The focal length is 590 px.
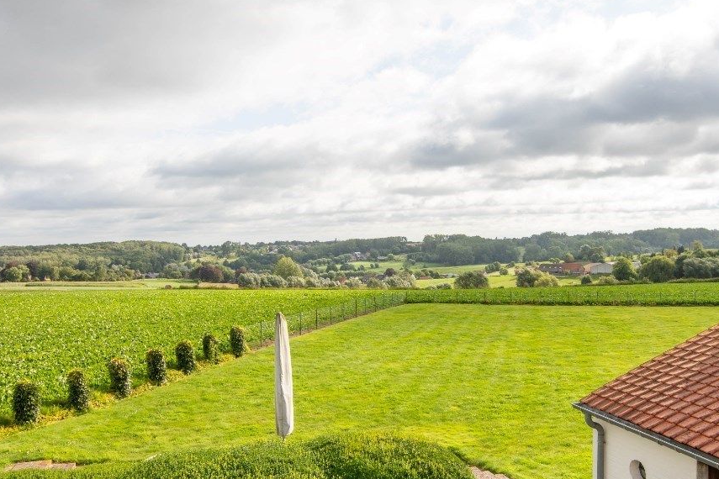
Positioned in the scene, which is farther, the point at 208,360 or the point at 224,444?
the point at 208,360

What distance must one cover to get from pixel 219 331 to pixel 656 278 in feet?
194

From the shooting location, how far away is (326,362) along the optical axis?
26.4m

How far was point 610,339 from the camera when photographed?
30734mm

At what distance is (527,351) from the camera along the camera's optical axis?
27.7 m

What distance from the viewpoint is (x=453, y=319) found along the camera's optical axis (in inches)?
1649

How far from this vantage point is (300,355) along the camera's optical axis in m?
28.5

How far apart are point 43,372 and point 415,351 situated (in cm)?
1599

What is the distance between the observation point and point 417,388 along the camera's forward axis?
2082 centimetres

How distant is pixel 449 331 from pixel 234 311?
15725 millimetres

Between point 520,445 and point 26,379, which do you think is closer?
point 520,445

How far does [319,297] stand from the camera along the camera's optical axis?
5272 centimetres

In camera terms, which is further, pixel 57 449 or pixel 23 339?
pixel 23 339

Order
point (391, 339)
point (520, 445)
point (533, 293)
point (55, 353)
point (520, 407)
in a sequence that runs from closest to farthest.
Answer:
point (520, 445)
point (520, 407)
point (55, 353)
point (391, 339)
point (533, 293)

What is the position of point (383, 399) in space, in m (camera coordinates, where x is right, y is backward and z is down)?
(0.82, -19.38, 5.43)

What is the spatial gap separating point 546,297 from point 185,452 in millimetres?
43703

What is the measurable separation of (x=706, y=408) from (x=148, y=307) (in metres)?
42.9

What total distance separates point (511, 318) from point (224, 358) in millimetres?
22600

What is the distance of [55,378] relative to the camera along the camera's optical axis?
20.2m

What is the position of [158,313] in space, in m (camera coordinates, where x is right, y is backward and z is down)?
(-13.37, -40.12, 5.19)

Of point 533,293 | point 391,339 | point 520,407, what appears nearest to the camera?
point 520,407

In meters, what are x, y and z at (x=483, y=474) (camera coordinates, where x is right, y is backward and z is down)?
(2.72, -12.30, 5.14)

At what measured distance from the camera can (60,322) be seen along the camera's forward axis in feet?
116
